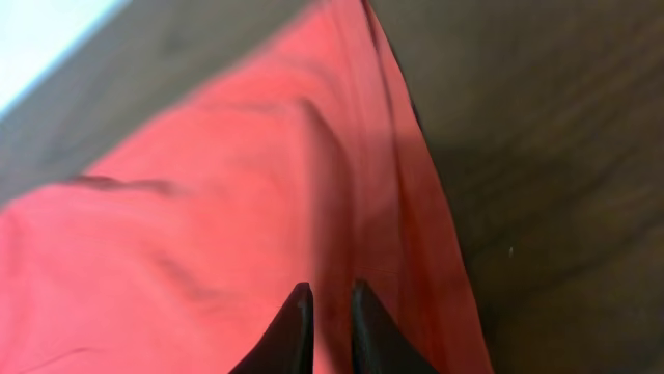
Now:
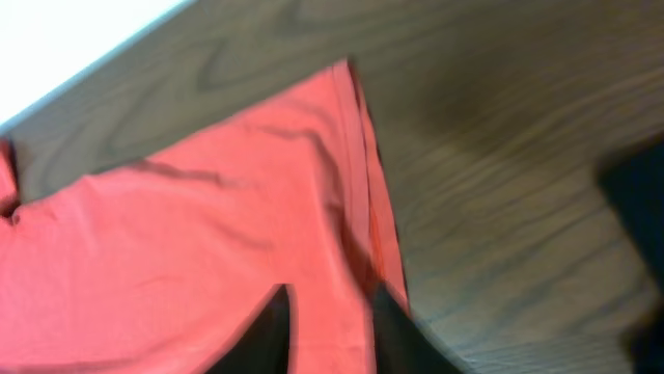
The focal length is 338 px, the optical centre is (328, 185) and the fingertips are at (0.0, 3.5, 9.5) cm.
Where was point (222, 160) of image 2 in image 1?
[176, 161]
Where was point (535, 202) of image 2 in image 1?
out of view
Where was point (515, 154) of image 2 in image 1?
out of view
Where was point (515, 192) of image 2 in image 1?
out of view
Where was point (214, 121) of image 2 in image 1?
[171, 101]
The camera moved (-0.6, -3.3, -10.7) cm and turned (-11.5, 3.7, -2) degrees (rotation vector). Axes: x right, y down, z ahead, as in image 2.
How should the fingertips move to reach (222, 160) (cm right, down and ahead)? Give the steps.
Match in image 1: (176, 161)
Lens distortion: small
With the camera's turn undone = (176, 161) rotated by (11.5, -3.7, 2) degrees = (145, 83)
Parallax in x = 145 - 222 = -77 px
Pixels from centre = 145 - 328 = -183 px
Depth = (focal length * move right - pixels from centre * move ahead) / parallax = (338 * (-0.6) - (-183) * (-10.7)) / (-77) = (-202.8 - 1958.1) / (-77) = -2160.9 / (-77) = 28.1 cm
Right of the camera = (x - centre x) * depth / focal length = (222 - 328) * 28.1 / 338 = -8.8 cm
Down from the camera = (y - centre y) * depth / focal length = (160 - 185) * 28.1 / 338 = -2.1 cm
From the fingertips = (right, down, depth) - fingertips = (-8.8, -2.1, 28.1) - (0.0, 3.5, 9.5) = (-8.8, -5.6, 18.6) cm
Would the fingertips close on that exact spot? no
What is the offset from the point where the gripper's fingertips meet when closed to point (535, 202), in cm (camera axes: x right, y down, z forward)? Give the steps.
Match in image 1: out of view, so can't triangulate
Depth by eye ≈ 19.4 cm
Right of the camera = (x - centre x) * depth / focal length = (535 - 328) * 19.4 / 338 = 11.9 cm
Down from the camera = (y - centre y) * depth / focal length = (202 - 185) * 19.4 / 338 = 1.0 cm
From the fingertips = (right, down, depth) - fingertips = (11.9, 1.0, 19.4) - (0.0, 3.5, 9.5) = (11.9, -2.5, 9.9) cm
Would the fingertips close on that exact spot? no
